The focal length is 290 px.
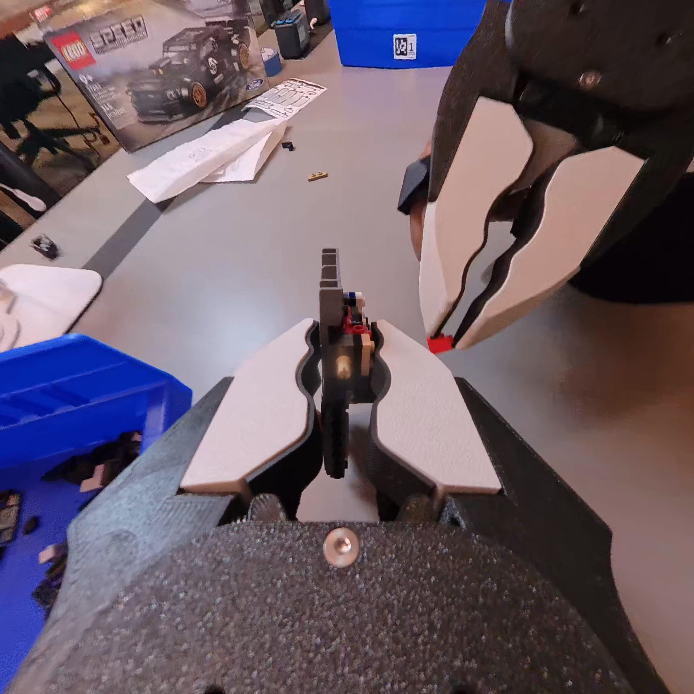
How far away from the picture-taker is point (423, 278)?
129mm

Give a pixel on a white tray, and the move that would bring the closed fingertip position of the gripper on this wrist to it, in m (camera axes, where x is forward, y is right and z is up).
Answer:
(45, 296), offset (0.175, -0.328, 0.045)

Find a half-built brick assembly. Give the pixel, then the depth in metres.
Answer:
[339,338], 0.115 metres

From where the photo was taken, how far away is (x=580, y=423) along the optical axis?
0.189 meters

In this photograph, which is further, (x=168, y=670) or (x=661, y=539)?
(x=661, y=539)

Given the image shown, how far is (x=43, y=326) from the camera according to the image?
0.295 metres

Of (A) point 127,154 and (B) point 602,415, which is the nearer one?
(B) point 602,415

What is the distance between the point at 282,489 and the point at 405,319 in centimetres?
19.8

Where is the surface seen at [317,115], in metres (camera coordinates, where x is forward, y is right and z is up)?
(0.446, -0.045, 0.355)

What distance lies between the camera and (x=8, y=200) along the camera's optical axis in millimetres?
1706

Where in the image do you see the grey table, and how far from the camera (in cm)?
(232, 232), 33.6 cm

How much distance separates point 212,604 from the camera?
0.042 metres

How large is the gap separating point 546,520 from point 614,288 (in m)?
0.245

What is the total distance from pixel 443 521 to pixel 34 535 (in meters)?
0.282

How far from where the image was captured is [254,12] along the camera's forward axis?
1189mm

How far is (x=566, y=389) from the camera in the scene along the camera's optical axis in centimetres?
20.0

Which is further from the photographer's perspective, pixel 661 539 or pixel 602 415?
pixel 602 415

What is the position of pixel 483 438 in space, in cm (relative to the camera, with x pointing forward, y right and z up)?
(7.4, 3.4, -2.3)

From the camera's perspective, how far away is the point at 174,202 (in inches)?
15.05

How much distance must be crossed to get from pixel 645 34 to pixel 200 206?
0.403 meters
